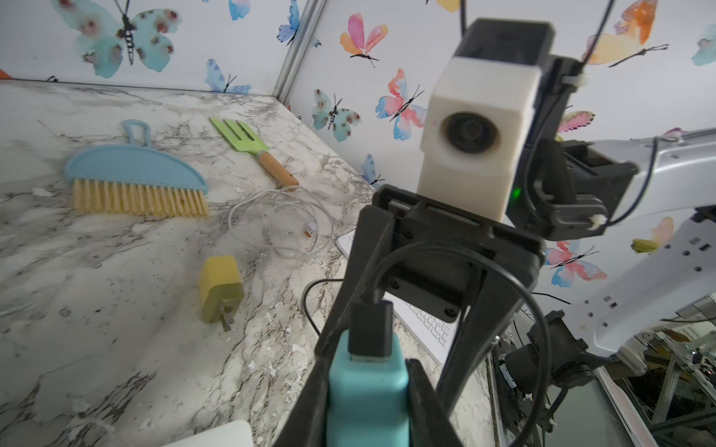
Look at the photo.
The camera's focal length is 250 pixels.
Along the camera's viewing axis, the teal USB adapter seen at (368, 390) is 6.7 cm out.
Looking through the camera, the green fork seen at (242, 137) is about 45.7 cm away.
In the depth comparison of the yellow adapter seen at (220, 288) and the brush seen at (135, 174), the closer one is the yellow adapter.
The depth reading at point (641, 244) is 57.1 cm.
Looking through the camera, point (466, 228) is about 12.8 cm away.
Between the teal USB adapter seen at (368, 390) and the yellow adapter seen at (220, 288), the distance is 20.2 cm.
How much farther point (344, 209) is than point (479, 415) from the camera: 15.0 cm.
